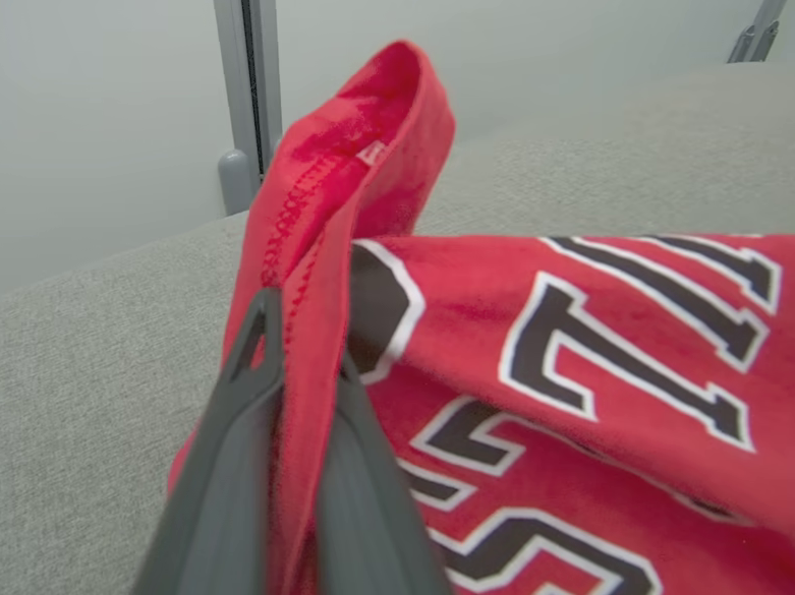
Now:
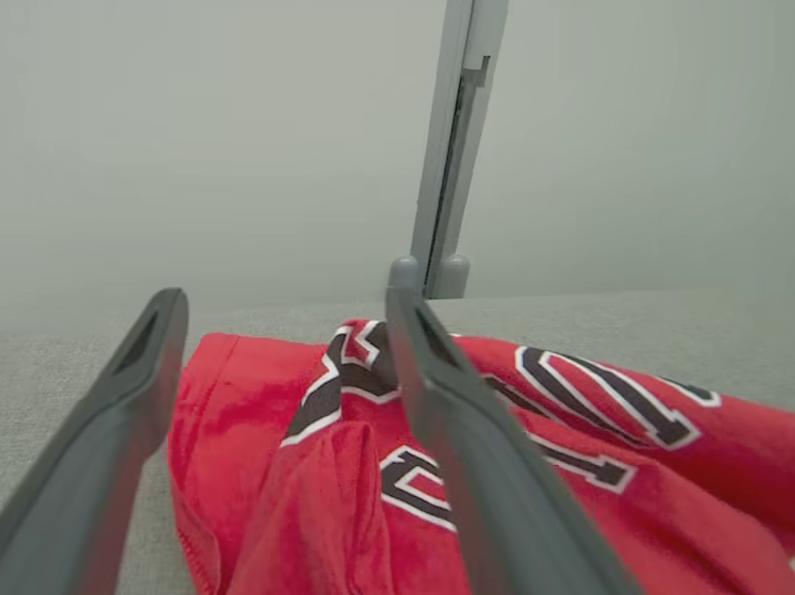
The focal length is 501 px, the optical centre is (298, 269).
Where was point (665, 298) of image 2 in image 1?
[492, 146]
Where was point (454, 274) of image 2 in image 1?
hidden
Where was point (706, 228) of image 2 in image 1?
[523, 50]
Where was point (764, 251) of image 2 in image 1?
[576, 62]
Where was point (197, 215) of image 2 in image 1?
out of view
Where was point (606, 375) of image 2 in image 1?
moved
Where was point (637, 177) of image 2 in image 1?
[450, 8]
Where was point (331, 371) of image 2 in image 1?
moved
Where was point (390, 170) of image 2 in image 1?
[182, 54]
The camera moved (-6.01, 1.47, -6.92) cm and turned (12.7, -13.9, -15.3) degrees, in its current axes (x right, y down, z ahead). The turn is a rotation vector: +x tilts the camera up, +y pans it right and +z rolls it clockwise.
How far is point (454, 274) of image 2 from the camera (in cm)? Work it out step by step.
In image 1: hidden, so can't triangulate
Depth by eye: about 72.5 cm
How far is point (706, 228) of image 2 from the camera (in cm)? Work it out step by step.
In image 1: (523, 50)
Lens distortion: too large to triangulate
Depth by eye: about 72.3 cm
